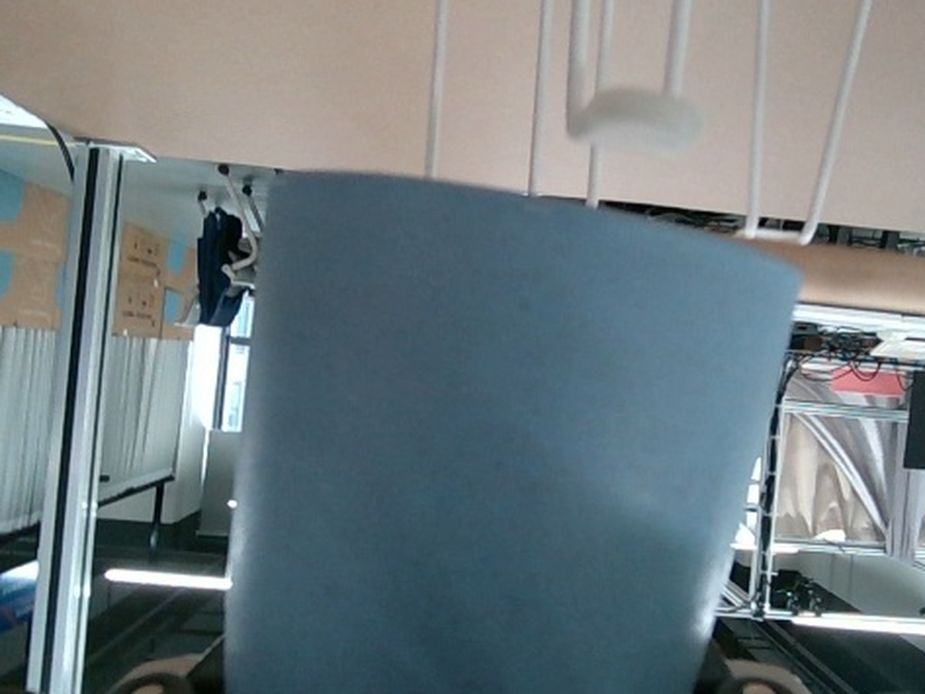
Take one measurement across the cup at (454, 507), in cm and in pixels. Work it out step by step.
Actual size: about 7.1 cm
Opposite edges: (238, 483), (731, 539)
Size in pixels = sqrt((731 - 238)^2 + (539 - 483)^2) = 496 px
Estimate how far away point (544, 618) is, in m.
0.10
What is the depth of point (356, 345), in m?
0.09
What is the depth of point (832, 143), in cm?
56.7
